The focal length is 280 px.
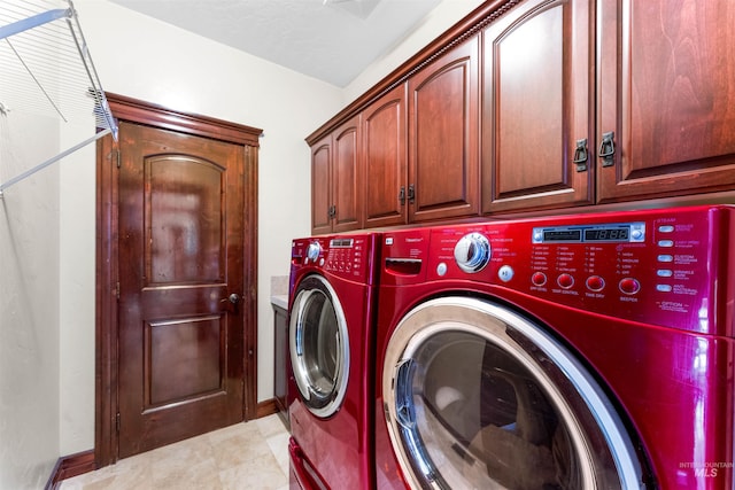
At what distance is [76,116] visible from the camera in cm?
160

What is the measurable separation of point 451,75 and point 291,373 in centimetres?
153

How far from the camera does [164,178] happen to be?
1.84m

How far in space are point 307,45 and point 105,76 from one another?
1.26m

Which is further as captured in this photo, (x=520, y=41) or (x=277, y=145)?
(x=277, y=145)

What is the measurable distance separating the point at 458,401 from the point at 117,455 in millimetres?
2126

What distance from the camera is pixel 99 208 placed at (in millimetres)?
1640

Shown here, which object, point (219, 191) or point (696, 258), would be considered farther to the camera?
point (219, 191)

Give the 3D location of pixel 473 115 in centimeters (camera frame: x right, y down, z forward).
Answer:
(43, -52, 113)

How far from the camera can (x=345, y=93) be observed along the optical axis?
2.62 metres

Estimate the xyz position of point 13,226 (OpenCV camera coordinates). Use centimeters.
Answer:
(-142, -7, 113)

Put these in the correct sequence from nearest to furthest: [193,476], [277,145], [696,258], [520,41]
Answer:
1. [696,258]
2. [520,41]
3. [193,476]
4. [277,145]

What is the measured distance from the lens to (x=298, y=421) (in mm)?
1263

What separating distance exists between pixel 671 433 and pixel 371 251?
2.25 feet

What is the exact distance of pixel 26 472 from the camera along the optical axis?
1164mm

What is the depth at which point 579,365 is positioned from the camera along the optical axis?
465 millimetres

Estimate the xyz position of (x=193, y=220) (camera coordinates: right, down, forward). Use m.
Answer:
(-1.19, -0.16, 1.92)

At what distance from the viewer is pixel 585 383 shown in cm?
45

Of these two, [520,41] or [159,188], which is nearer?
[520,41]

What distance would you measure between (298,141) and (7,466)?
2.25 m

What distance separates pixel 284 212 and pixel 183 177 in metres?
0.71

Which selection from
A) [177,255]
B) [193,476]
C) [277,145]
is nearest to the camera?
[193,476]

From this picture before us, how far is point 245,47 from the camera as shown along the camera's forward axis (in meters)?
2.07
